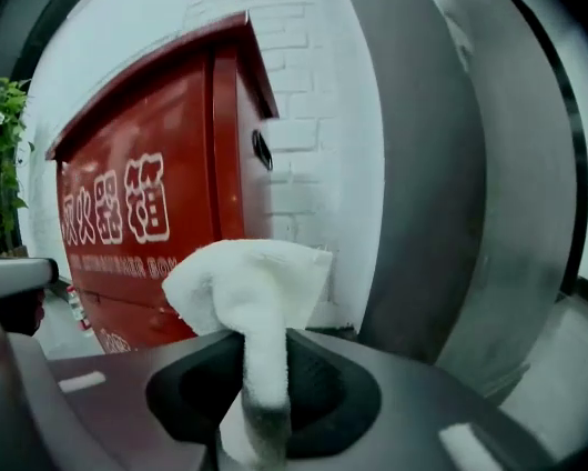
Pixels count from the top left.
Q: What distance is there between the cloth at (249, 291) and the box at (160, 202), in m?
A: 0.103
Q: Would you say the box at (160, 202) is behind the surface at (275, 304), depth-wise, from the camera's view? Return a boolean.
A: true
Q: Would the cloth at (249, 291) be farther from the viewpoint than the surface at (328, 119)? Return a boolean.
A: false
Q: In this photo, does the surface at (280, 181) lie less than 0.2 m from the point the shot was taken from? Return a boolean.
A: false
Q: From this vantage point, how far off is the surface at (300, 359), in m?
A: 0.075
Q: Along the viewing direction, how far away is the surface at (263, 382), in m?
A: 0.075
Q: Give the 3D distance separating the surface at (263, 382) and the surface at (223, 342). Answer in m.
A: 0.036
